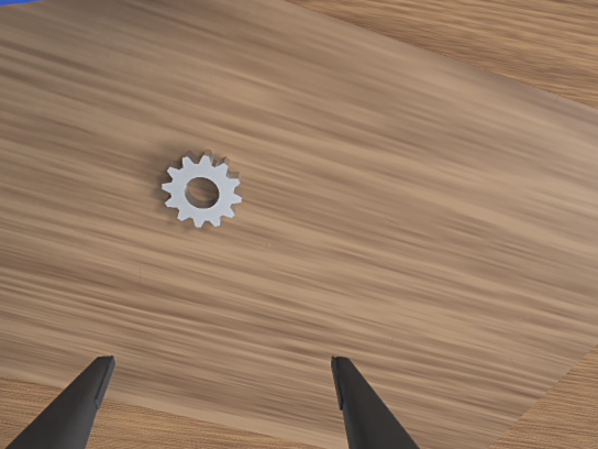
gripper translation to the gear - left 13 mm, then up 24 mm, then forward 100 mm
planar gripper move to the spot at pixel column 2, row 415 - left 190 mm, then down 194 mm
forward gap from the jaw tips along the approach axis to the spot at pixel column 2, row 415 - 127 mm
